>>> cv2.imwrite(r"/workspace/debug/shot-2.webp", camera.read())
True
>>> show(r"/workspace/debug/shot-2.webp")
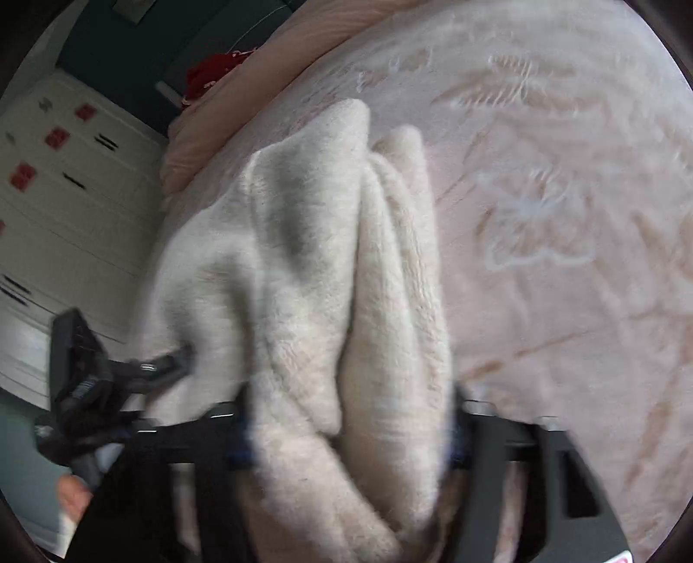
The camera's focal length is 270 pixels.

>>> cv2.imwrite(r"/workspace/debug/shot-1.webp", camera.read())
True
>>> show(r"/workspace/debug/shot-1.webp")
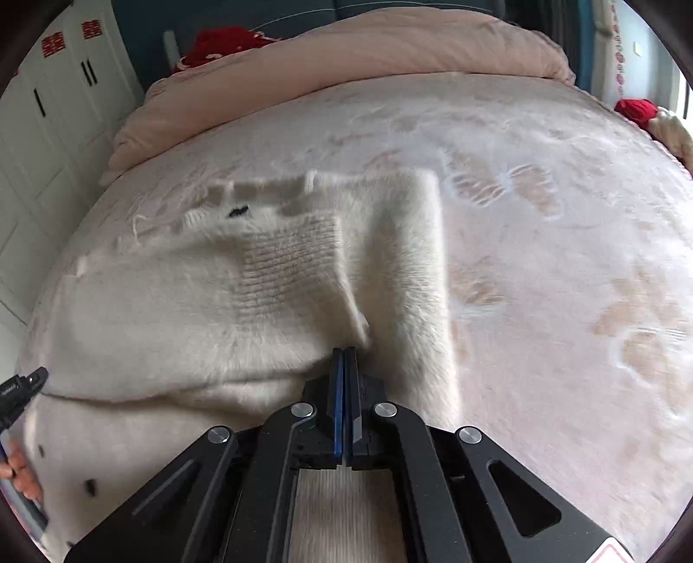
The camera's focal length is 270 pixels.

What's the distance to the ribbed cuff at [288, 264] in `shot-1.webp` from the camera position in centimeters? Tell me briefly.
It's about 13.5 cm away.
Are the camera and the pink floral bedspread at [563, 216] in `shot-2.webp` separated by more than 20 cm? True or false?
false
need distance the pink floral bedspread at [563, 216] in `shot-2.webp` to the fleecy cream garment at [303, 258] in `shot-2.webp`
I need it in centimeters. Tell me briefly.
About 12.4 cm, straight-line.
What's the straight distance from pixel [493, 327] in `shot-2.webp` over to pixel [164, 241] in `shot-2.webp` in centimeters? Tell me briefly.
Close to 86.0 cm.
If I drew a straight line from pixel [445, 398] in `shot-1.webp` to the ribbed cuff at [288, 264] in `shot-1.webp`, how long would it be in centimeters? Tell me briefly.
Best guess: 9.7 cm.
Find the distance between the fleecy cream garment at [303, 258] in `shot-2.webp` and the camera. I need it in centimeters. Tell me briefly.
It's 10.4 cm away.
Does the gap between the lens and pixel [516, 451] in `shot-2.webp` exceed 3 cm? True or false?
true
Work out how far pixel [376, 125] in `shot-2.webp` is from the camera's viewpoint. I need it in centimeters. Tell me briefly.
I'd estimate 22.1 cm.
